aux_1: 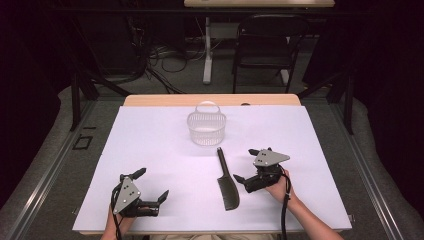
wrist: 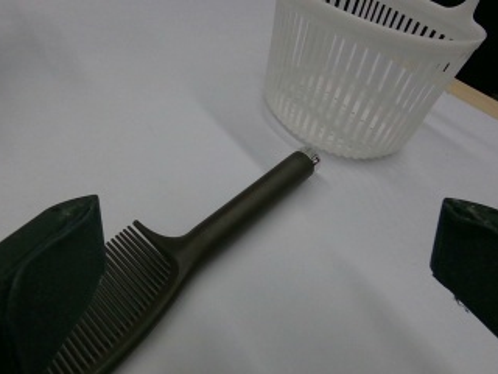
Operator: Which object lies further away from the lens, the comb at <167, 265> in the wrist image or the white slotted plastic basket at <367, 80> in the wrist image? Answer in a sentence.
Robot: That would be the white slotted plastic basket.
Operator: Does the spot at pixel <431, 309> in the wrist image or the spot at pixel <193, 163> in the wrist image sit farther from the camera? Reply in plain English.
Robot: The spot at pixel <193, 163> in the wrist image, I'd say.
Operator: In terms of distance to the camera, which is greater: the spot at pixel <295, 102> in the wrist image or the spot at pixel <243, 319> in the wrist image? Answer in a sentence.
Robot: It's the spot at pixel <295, 102> in the wrist image.
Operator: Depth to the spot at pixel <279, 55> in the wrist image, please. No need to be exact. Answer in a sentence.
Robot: The camera is 243 millimetres from the spot at pixel <279, 55> in the wrist image.
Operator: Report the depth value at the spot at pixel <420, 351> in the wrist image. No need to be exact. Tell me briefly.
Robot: Looks like 160 millimetres.
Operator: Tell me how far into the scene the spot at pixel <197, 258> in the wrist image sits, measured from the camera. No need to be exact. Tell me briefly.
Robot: Roughly 164 millimetres.
